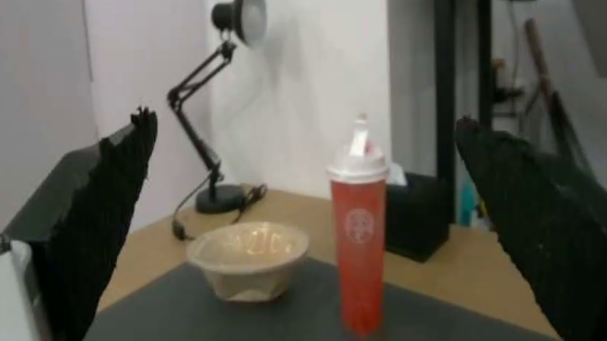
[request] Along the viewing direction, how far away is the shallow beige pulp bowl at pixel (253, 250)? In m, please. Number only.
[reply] 0.653
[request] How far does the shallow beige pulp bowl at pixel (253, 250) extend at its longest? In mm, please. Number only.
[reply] 179
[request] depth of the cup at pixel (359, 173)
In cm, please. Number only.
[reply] 46.4
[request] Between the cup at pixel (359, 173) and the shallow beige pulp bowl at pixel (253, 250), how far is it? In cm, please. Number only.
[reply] 27.2
